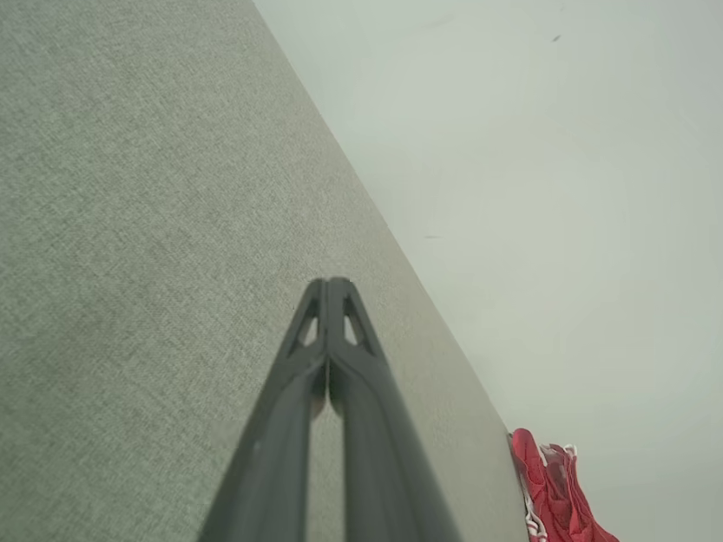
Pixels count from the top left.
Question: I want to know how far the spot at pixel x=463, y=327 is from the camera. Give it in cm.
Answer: 79.2 cm.

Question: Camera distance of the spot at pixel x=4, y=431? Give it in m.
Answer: 0.111 m.

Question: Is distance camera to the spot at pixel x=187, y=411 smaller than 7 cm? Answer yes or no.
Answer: No.

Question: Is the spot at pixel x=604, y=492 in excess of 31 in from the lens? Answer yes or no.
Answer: Yes.

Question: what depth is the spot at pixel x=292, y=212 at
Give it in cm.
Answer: 29.6 cm.

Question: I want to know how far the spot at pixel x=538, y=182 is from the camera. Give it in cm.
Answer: 64.4 cm.

